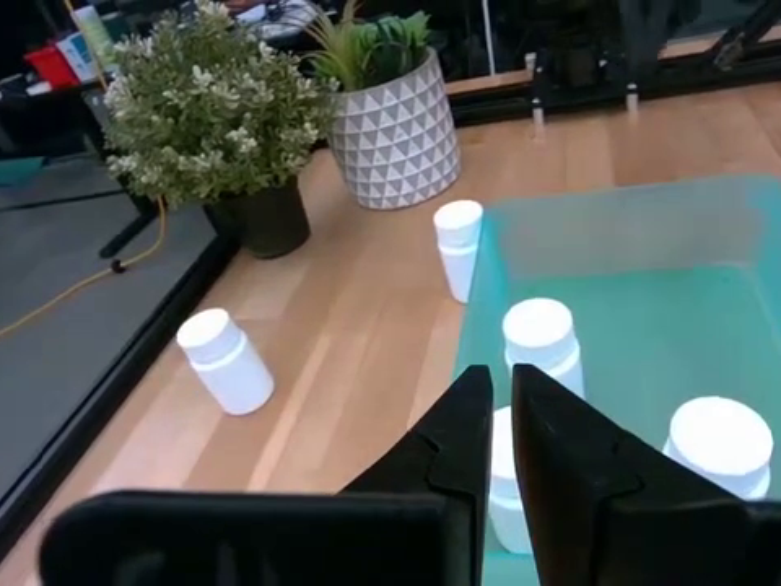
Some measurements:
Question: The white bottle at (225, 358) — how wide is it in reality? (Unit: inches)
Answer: 1.5 in.

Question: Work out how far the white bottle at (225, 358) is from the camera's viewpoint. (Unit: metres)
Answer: 0.349 m.

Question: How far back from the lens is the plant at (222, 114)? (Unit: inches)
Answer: 16.1 in.

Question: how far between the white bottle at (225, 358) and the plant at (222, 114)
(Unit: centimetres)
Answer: 19.5 cm.

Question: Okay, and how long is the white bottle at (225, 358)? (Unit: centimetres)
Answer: 7.7 cm.

